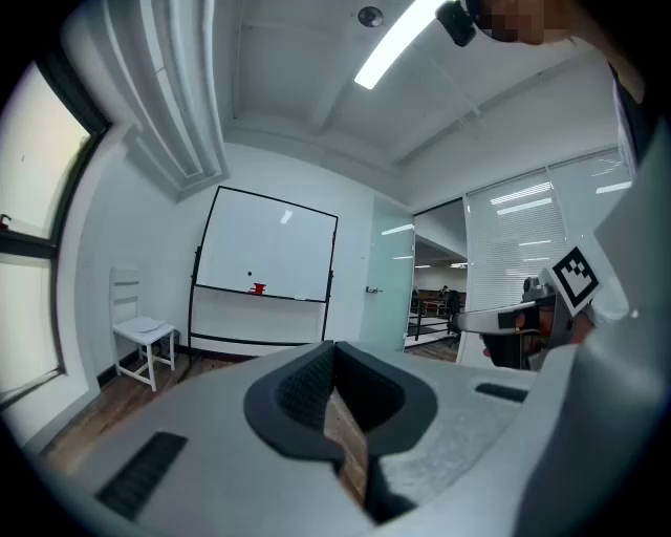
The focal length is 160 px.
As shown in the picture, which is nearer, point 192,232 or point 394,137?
point 192,232

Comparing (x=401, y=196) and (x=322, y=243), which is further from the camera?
(x=401, y=196)

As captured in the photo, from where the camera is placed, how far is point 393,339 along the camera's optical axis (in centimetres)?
223.6

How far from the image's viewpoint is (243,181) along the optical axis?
1577 millimetres

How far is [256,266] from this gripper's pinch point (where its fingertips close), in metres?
1.396

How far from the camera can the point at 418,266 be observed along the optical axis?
369.3cm

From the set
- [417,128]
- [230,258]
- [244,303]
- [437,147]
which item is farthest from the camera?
[437,147]

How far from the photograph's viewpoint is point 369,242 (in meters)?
2.196

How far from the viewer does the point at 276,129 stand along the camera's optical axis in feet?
6.175

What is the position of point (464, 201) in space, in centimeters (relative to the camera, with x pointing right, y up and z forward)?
(180.4, 89.5, 175.1)

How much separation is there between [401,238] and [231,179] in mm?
2508

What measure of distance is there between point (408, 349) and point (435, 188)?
2.905 meters

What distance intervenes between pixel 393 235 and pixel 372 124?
1935 mm

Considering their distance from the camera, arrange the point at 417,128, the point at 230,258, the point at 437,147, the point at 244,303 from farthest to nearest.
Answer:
1. the point at 437,147
2. the point at 417,128
3. the point at 244,303
4. the point at 230,258

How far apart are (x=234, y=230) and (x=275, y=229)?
368 mm

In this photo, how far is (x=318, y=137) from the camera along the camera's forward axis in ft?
7.129

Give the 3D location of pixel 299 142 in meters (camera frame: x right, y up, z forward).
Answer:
(-0.540, 1.894, 2.026)

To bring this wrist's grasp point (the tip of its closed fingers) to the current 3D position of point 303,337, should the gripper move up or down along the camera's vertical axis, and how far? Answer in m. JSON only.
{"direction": "down", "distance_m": 0.779}

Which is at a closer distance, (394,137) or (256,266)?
(256,266)

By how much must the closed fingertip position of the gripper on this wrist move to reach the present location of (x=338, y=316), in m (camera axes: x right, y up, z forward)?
(0.032, -0.563, 1.794)

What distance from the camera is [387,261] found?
2.278m

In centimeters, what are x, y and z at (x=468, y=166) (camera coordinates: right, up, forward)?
(205.5, 154.7, 177.5)

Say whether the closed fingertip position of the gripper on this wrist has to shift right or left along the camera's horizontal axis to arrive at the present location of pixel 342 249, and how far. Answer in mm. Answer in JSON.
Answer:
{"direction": "right", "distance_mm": 87}

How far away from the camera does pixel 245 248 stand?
1287mm

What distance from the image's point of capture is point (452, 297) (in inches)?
120.99

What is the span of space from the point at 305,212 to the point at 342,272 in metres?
0.855

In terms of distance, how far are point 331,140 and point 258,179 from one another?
1.538m
